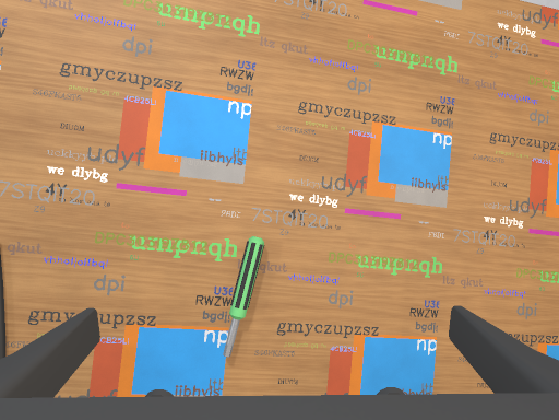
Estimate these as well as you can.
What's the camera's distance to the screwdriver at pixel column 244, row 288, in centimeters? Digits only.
30.0
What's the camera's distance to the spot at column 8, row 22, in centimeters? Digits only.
28.7
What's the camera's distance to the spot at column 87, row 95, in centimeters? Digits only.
29.6
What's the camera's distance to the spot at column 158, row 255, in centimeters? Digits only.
30.3
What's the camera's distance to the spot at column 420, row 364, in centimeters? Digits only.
34.3
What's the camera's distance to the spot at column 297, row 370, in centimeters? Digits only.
32.1
